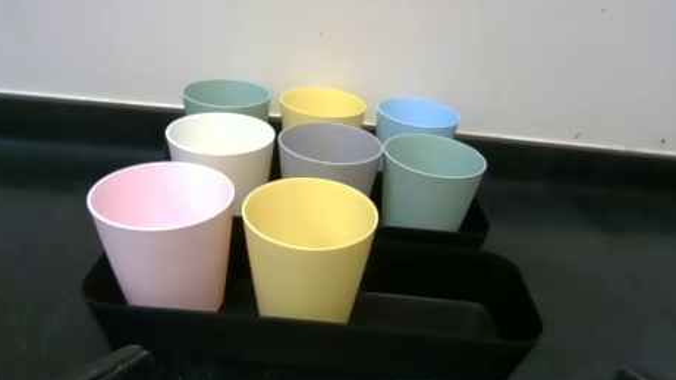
<question>To pick up the yellow cup at <310, 216>, how wide is it across (centimeters)? Tell me briefly.</question>
<answer>Approximately 6.3 centimeters.</answer>
